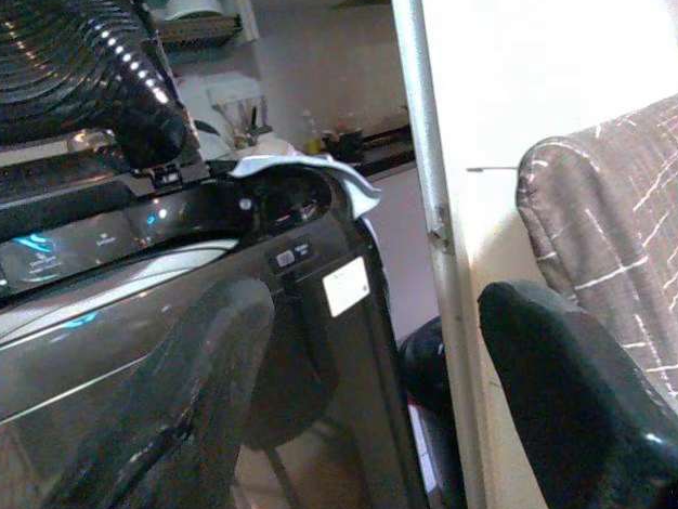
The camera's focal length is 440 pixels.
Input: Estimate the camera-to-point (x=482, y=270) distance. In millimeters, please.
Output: 453
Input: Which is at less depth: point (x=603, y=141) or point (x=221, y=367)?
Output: point (x=221, y=367)
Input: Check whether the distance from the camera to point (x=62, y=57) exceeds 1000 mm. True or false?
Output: false
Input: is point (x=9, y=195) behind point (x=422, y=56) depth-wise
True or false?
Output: true
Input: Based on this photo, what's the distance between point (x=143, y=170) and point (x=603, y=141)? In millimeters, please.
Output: 574
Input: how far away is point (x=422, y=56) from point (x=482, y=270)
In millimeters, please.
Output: 216
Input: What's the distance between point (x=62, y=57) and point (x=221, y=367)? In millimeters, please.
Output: 619
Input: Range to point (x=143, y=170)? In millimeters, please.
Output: 631
